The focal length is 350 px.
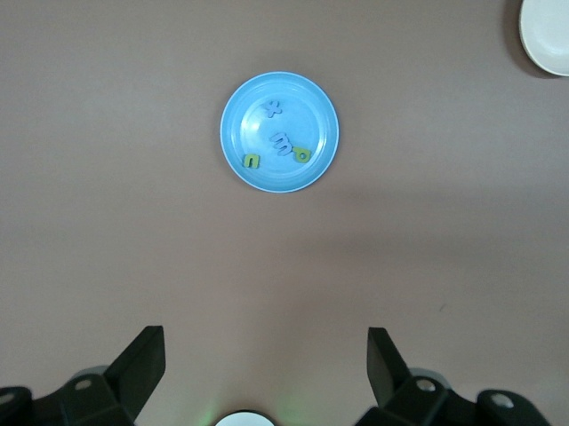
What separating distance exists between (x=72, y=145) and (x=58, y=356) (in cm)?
41.2

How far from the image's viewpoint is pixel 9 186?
0.597 metres

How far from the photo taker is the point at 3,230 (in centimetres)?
61.2

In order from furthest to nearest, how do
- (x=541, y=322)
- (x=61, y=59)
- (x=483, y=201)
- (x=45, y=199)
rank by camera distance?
1. (x=541, y=322)
2. (x=483, y=201)
3. (x=45, y=199)
4. (x=61, y=59)

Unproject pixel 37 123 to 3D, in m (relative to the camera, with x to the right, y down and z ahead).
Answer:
(-0.422, -0.158, 0.577)

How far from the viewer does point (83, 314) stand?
654 mm

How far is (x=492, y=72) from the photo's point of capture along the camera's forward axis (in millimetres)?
600

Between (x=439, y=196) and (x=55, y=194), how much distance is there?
696 millimetres

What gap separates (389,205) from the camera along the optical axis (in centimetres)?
64.1

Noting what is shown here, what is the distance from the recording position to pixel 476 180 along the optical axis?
640 millimetres

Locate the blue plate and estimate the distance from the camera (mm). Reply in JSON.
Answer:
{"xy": [280, 132], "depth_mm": 597}

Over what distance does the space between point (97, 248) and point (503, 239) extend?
2.533ft

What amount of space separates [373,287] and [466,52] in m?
0.454

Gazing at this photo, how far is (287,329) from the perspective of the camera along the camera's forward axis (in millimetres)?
683

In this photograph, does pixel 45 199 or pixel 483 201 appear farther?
pixel 483 201

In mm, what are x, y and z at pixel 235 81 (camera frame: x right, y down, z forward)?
(-88, -230, 581)

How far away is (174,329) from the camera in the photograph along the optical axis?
2.201 ft

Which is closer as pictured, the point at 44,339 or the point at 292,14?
the point at 292,14
